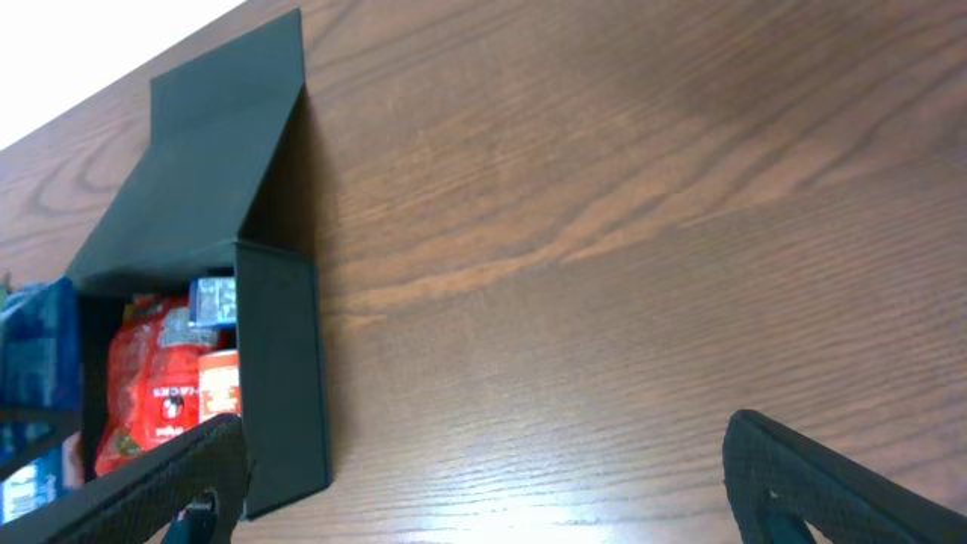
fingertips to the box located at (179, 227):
37.0 centimetres
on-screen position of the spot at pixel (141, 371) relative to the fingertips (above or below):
above
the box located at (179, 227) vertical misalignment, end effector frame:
down 5.5 centimetres
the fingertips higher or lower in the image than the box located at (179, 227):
lower
